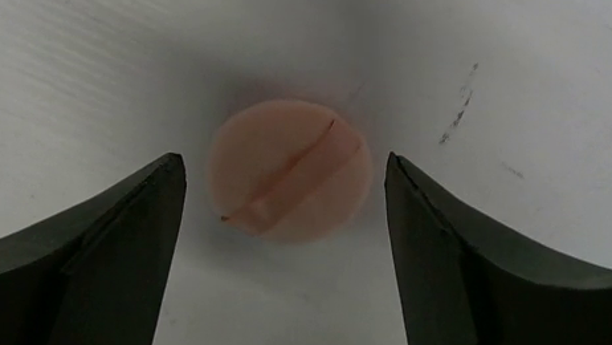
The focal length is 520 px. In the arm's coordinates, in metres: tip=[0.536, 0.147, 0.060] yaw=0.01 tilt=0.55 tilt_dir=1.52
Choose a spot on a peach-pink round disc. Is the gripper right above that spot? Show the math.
Peach-pink round disc: at (289, 165)
Spot straight below the gripper: (285, 127)
Offset right in the image ≈ 0.002 m
Offset up in the image ≈ -0.014 m
Image right, in the arm's axes = (cos(yaw), sin(yaw)) = (cos(0.01), sin(0.01)) = (1.000, 0.010)
Image up, in the arm's axes = (-sin(yaw), cos(yaw)) = (-0.010, 1.000)
Move = offset right × image right + offset up × image up = 0.002 × (1.000, 0.010) + (-0.014) × (-0.010, 1.000) = (0.002, -0.014) m
Target = tip + move = (0.536, 0.147) + (0.002, -0.014) = (0.538, 0.133) m
Distance to move = √(0.002² + (-0.014)²) = 0.014 m
Lined up (within 0.02 m)? 0.014 < 0.02, so yes
